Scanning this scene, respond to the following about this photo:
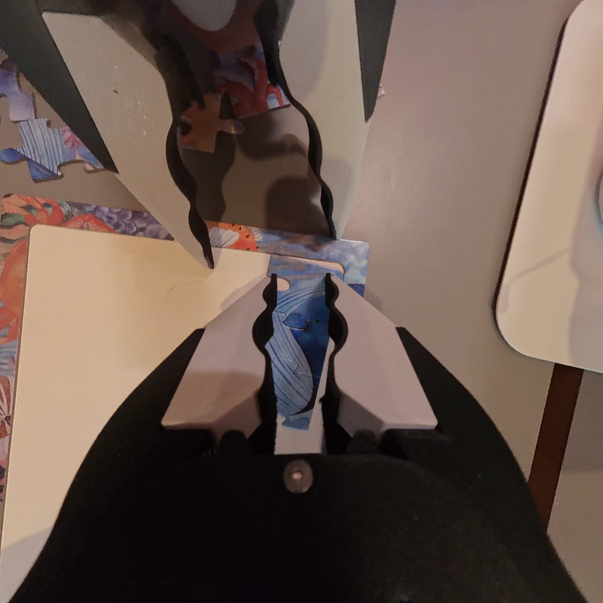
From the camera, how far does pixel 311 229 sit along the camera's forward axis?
156 millimetres

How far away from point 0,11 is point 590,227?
0.272m

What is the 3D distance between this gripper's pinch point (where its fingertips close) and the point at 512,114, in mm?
166

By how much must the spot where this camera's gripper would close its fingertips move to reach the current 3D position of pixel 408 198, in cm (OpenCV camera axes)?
(6.6, -5.0, 0.5)

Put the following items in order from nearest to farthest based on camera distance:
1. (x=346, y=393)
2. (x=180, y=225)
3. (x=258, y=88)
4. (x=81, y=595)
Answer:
(x=81, y=595), (x=346, y=393), (x=180, y=225), (x=258, y=88)

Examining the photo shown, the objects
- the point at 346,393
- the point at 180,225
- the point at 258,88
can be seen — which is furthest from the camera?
the point at 258,88

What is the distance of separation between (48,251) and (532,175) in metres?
0.296

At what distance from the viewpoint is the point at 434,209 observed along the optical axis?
0.158m

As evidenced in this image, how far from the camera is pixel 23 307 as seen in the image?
151mm

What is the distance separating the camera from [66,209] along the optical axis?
150 millimetres

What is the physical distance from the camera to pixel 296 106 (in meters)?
0.095

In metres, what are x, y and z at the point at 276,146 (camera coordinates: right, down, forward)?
(-0.015, -0.094, 0.154)

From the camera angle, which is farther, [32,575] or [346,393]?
[346,393]

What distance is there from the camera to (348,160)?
4.21 inches

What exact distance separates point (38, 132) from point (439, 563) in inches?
9.79

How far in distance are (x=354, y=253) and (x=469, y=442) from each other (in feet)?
0.383

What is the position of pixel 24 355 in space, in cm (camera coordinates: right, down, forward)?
(-16.6, 3.2, 15.2)

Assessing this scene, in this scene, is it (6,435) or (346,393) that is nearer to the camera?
(346,393)

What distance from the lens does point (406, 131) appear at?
156 millimetres

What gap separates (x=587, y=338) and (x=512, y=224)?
0.086 metres

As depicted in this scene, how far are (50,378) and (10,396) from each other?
26 mm

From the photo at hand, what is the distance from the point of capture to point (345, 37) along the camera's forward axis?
7.7cm

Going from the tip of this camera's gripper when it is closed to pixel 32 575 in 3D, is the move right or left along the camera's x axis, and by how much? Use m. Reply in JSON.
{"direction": "left", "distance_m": 0.044}

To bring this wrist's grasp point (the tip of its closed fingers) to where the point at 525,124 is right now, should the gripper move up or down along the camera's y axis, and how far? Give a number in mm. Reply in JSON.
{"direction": "up", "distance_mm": 96}

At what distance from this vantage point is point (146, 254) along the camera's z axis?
0.153m

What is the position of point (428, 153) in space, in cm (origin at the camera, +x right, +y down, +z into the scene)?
(7.9, -9.2, 15.7)

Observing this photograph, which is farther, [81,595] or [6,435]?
[6,435]
